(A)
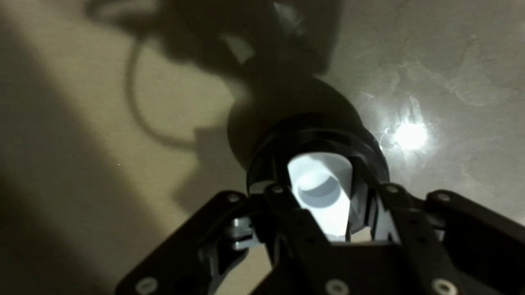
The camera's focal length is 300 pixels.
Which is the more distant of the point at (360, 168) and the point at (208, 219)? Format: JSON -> {"estimate": "point at (360, 168)"}
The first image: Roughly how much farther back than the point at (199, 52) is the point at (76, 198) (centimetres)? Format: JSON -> {"estimate_cm": 7.6}
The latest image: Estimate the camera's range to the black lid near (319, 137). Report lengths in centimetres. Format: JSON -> {"estimate_cm": 17.5}
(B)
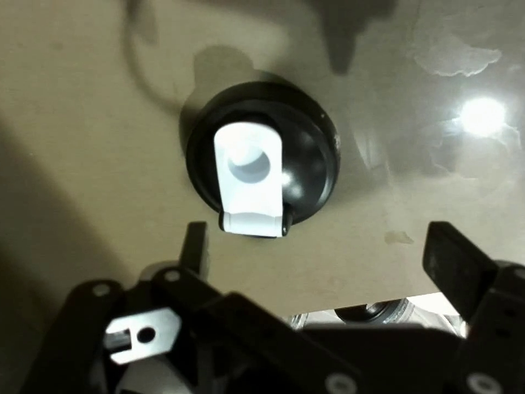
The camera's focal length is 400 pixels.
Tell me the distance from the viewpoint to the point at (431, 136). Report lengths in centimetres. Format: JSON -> {"estimate_cm": 23.5}
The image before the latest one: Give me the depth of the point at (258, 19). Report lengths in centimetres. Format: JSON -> {"estimate_cm": 19.4}
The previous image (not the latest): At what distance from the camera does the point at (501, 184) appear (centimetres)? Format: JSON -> {"estimate_cm": 23.1}
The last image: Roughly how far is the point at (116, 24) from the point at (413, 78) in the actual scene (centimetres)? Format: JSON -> {"estimate_cm": 16.6}
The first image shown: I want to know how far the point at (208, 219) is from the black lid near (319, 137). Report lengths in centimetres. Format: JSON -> {"estimate_cm": 9.2}
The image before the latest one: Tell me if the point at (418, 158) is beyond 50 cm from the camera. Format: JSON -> {"estimate": false}
